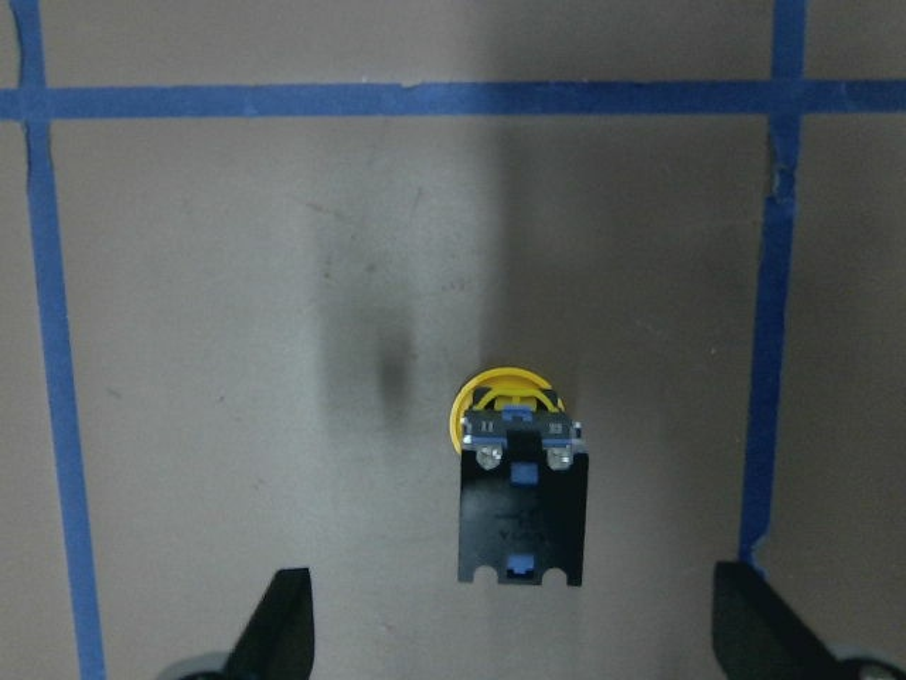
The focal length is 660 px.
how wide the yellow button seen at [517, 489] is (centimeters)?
2.9 centimeters.
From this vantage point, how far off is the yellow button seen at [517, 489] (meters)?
0.151 meters.
